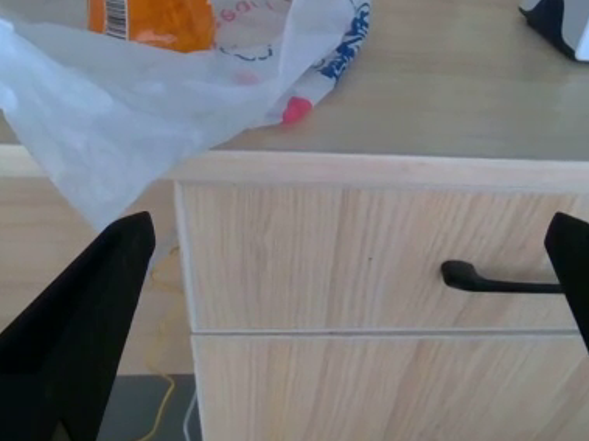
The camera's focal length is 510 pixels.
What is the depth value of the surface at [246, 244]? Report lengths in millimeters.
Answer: 301 millimeters.
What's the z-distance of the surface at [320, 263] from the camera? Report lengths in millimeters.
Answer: 314 millimeters.
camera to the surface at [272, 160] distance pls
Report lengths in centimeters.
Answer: 26.1 centimeters.
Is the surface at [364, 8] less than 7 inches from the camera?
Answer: No.
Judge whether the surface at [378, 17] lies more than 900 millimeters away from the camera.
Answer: No.
